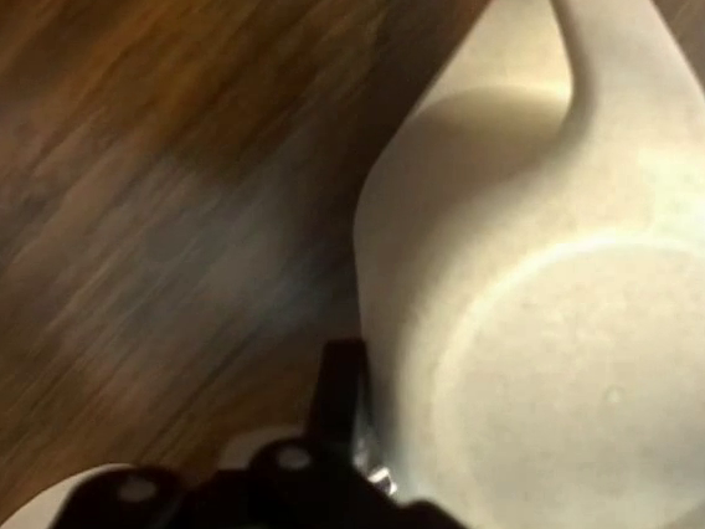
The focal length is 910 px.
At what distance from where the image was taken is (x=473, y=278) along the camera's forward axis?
0.132 metres

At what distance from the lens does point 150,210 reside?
220 mm

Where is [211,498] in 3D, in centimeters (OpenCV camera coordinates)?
(-1.8, 3.0, 12.0)

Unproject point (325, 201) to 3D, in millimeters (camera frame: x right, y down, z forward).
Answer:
(-7, -18, 264)

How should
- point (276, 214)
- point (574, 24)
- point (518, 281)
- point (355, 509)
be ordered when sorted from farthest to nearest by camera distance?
point (276, 214)
point (574, 24)
point (518, 281)
point (355, 509)

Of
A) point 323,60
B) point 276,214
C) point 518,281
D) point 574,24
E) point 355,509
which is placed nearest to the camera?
point 355,509

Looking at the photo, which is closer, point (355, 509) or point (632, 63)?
point (355, 509)

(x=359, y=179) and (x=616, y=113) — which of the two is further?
(x=359, y=179)

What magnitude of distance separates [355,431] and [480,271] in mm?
30

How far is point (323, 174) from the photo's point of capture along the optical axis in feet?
0.842

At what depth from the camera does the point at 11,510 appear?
24.7 cm

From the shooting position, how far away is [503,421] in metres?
0.139

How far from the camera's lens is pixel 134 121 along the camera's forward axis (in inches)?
7.96

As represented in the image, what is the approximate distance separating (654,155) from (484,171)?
1.05 inches

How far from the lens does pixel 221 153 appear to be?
226mm

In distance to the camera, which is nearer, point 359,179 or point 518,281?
point 518,281

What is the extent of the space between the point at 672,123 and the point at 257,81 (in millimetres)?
111

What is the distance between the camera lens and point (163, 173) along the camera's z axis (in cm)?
21.6

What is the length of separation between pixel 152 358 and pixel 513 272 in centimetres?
14.5

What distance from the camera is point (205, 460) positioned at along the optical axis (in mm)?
297

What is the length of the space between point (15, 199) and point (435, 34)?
12.3 centimetres

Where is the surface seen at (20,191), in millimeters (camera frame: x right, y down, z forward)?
(-68, -15, 193)
